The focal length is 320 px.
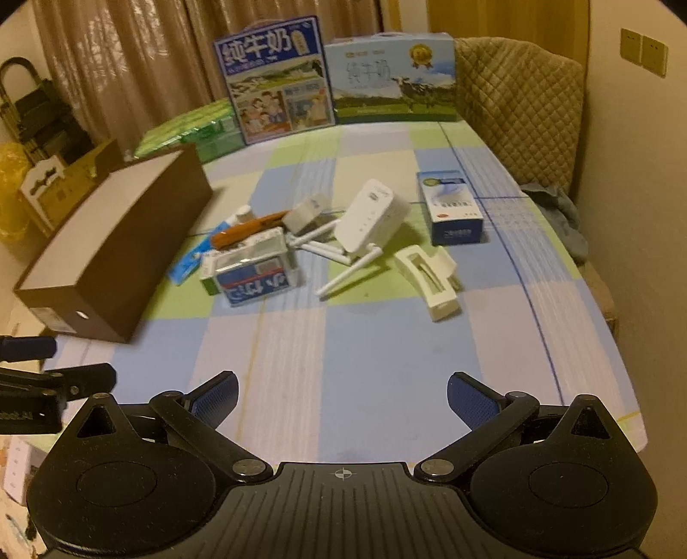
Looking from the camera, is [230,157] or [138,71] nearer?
[230,157]

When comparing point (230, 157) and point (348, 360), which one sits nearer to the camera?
point (348, 360)

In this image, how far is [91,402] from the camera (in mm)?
67

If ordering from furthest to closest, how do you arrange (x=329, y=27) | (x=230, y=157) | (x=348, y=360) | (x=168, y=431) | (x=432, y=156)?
(x=329, y=27) → (x=230, y=157) → (x=432, y=156) → (x=348, y=360) → (x=168, y=431)

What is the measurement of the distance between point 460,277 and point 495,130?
0.60 metres

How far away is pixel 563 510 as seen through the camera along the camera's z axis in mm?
37

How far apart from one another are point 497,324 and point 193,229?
48.3 cm

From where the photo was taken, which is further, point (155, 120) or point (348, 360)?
point (155, 120)

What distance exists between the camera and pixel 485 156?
0.51 meters

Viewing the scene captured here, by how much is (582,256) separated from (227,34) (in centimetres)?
170.5

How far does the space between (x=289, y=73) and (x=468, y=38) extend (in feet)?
1.46

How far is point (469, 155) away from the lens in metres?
0.52

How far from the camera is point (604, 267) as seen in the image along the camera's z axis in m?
0.74

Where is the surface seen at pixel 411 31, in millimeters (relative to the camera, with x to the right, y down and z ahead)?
(198, -780, 693)

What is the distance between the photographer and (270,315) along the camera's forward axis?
35.6cm

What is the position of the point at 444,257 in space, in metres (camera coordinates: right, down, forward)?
(0.104, -0.040, 0.324)

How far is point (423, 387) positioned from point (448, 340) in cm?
5.6

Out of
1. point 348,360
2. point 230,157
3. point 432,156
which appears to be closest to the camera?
point 348,360

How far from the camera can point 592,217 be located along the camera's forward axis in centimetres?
76.4

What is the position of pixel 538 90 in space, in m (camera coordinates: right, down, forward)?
(0.508, -0.541, 0.599)

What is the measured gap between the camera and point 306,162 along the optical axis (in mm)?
581

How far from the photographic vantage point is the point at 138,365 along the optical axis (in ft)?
1.09

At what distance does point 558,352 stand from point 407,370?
15.8 centimetres
